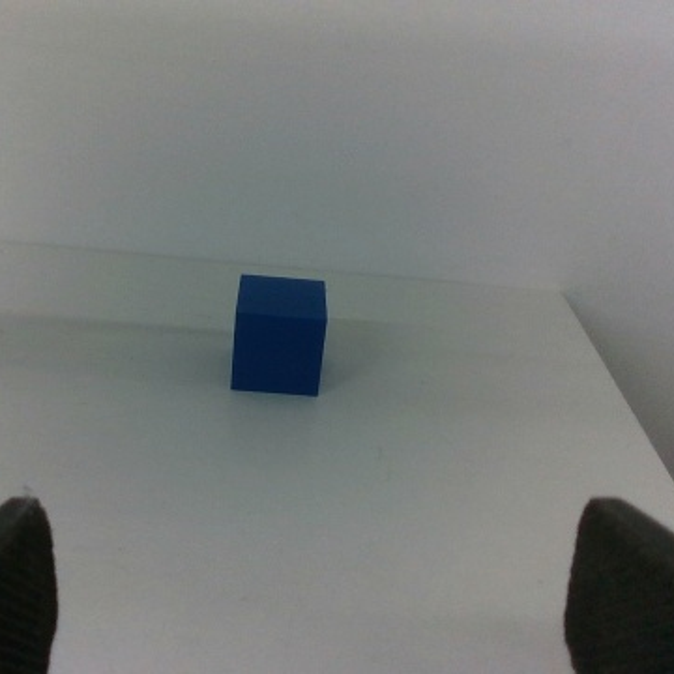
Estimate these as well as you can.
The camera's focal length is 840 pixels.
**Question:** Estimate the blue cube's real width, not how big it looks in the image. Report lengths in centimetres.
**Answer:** 5.0

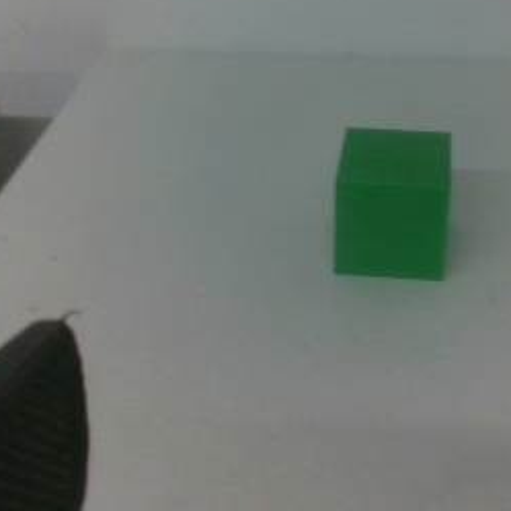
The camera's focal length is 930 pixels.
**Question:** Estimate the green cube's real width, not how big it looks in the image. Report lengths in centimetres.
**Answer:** 4.8

